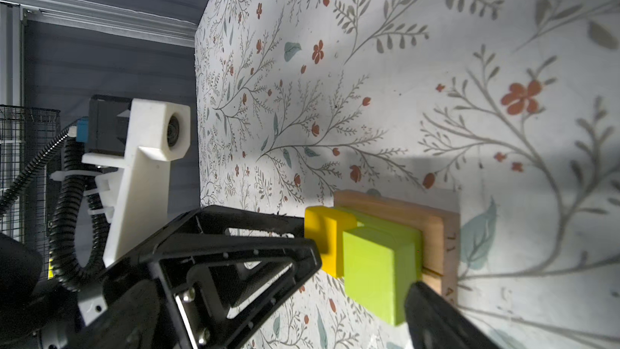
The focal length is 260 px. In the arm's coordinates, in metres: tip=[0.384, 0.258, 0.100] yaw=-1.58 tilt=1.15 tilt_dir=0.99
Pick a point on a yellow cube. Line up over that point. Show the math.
Yellow cube: at (326, 222)
Going straight down, the gripper lands at: (365, 270)
Offset right in the picture ≈ -0.028 m
Offset up in the picture ≈ 0.015 m
Picture right, in the arm's axes = (cos(yaw), sin(yaw)) = (cos(-1.58), sin(-1.58)) = (-0.009, -1.000)
Picture up, in the arm's axes = (-sin(yaw), cos(yaw)) = (1.000, -0.009)
Move = offset right × picture right + offset up × picture up = -0.028 × (-0.009, -1.000) + 0.015 × (1.000, -0.009) = (0.015, 0.028) m
New position = tip + move = (0.384, 0.258) + (0.015, 0.028) = (0.399, 0.286) m
Distance to move = √(0.015² + 0.028²) = 0.032 m
Lined up before moving (within 0.02 m)? 0.032 ≥ 0.02, so no
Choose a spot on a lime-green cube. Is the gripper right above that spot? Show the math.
Lime-green cube: at (382, 269)
Going straight down, the gripper lands at: (365, 270)
Offset right in the picture ≈ 0.009 m
Offset up in the picture ≈ 0.003 m
Picture right, in the arm's axes = (cos(yaw), sin(yaw)) = (cos(-1.58), sin(-1.58)) = (-0.009, -1.000)
Picture up, in the arm's axes = (-sin(yaw), cos(yaw)) = (1.000, -0.009)
Move = offset right × picture right + offset up × picture up = 0.009 × (-0.009, -1.000) + 0.003 × (1.000, -0.009) = (0.003, -0.009) m
New position = tip + move = (0.384, 0.258) + (0.003, -0.009) = (0.387, 0.249) m
Distance to move = √(0.003² + (-0.009)²) = 0.009 m
Lined up (within 0.02 m)? 0.009 < 0.02, so yes
